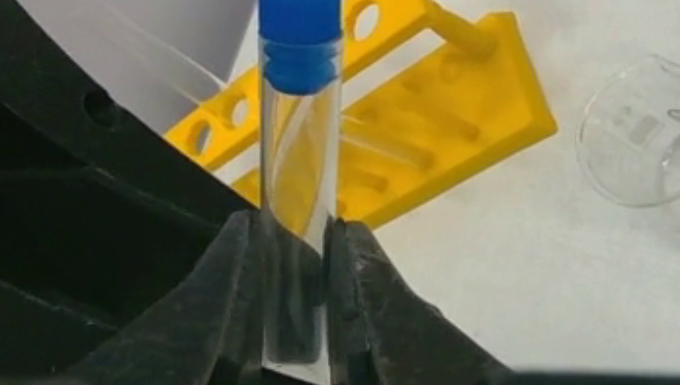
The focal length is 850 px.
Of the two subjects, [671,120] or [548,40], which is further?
[548,40]

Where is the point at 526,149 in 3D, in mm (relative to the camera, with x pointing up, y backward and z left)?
(23, -445, -97)

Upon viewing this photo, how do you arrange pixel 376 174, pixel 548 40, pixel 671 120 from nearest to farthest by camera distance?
pixel 671 120 < pixel 548 40 < pixel 376 174

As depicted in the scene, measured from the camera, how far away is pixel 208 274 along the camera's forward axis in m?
0.11

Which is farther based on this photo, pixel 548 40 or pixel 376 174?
pixel 376 174

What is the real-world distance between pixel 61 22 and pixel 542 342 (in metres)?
0.39

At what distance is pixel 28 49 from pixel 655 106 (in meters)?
0.33

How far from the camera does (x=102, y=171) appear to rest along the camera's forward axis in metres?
0.15

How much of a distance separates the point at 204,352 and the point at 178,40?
23.56 inches

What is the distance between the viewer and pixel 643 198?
15.60 inches

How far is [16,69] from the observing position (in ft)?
0.47

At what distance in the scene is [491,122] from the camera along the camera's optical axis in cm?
44.7

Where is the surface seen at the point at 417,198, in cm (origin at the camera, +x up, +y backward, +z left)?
(-0.3, -47.9, -4.3)

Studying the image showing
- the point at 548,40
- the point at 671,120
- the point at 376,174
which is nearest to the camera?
the point at 671,120

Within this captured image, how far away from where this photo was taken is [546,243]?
42.6 centimetres

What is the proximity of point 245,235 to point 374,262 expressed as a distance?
0.075 ft

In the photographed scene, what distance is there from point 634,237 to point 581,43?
0.11 meters

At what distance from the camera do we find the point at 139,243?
159mm

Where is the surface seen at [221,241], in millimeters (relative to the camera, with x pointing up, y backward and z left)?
(-7, -129, 18)

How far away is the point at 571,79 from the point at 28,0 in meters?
0.37

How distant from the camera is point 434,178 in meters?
0.47

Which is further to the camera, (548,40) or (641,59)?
(548,40)

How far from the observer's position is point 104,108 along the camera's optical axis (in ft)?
0.52
